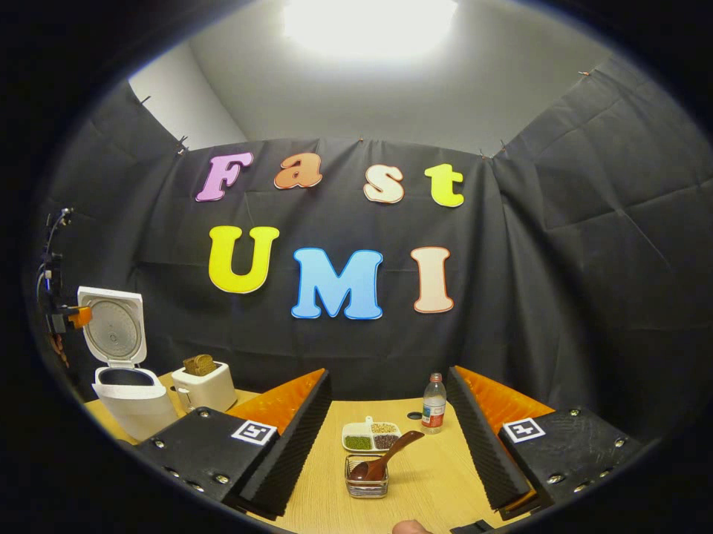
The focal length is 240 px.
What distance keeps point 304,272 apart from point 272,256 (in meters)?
0.16

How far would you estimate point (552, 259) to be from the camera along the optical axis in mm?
663

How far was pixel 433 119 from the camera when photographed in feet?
6.12

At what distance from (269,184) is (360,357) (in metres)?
0.93

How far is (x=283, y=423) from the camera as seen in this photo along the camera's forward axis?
0.08 metres

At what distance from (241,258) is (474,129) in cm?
246.8

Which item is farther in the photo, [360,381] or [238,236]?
[238,236]

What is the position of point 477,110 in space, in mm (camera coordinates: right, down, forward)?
(1074, -1717, 1571)

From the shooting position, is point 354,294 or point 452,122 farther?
point 452,122

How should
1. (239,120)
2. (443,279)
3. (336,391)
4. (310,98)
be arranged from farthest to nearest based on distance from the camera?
1. (239,120)
2. (310,98)
3. (443,279)
4. (336,391)

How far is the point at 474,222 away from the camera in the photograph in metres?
0.97

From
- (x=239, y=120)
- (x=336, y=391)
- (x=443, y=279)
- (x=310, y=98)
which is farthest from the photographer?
(x=239, y=120)

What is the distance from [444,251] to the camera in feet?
3.08

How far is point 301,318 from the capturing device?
34.26 inches

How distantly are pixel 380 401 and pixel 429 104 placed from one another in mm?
2556

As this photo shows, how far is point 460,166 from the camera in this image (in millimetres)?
1087

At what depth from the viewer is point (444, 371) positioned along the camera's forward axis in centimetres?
80.7

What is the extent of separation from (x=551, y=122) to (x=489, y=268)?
0.89 metres

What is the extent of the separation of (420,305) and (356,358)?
13.39 inches

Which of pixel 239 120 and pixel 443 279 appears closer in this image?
pixel 443 279

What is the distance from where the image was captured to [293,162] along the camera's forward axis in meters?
1.04

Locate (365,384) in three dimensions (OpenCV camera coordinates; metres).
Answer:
(0.021, 0.508, 0.808)

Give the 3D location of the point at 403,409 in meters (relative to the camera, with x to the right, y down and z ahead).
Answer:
(0.136, 0.528, 0.638)
